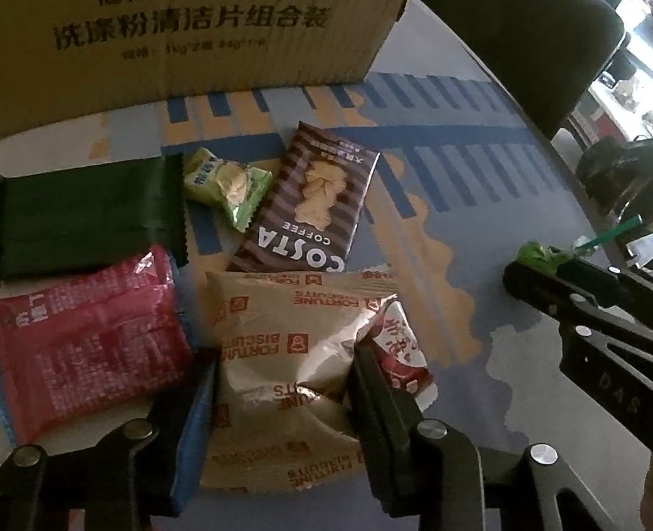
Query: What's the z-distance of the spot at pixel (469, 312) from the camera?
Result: Close to 17.6 centimetres.
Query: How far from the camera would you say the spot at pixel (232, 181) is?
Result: Looks like 15.2 centimetres.
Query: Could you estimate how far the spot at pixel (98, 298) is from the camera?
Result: 11.4 centimetres.
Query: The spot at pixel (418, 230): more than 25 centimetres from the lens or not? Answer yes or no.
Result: No
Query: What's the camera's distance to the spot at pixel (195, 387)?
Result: It's 9.3 centimetres away.
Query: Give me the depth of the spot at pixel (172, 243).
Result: About 14.0 centimetres from the camera.
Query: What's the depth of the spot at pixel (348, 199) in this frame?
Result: Its depth is about 17.2 centimetres.
